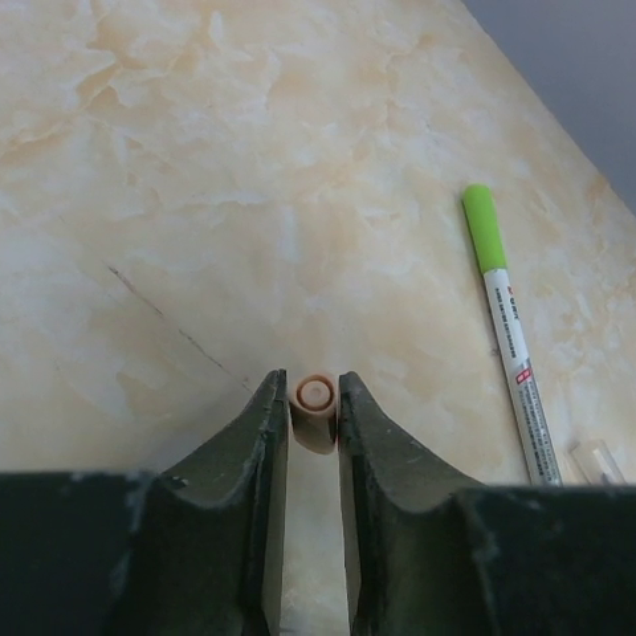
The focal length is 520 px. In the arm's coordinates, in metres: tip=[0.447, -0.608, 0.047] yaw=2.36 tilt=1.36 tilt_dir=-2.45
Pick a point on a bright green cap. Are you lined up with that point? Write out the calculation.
Bright green cap: pixel (481, 215)
Spot straight below the gripper: (288, 406)
Error right in the picture ≈ 0.086 m
Error up in the picture ≈ 0.098 m
Picture right, in the arm's axes = (cos(yaw), sin(yaw)) = (cos(2.36), sin(2.36)) = (-0.710, 0.704)
Picture up, in the arm's axes = (-sin(yaw), cos(yaw)) = (-0.704, -0.710)
Move = error right * picture right + error up * picture up = 0.086 * (-0.710, 0.704) + 0.098 * (-0.704, -0.710) = (-0.130, -0.009) m
Target = tip + move = (0.447, -0.608) + (-0.130, -0.009) = (0.317, -0.617) m
Length of the move = sqrt((-0.130)^2 + (-0.009)^2) = 0.130 m
Lined up (within 0.02 m)? 0.130 >= 0.02, so no
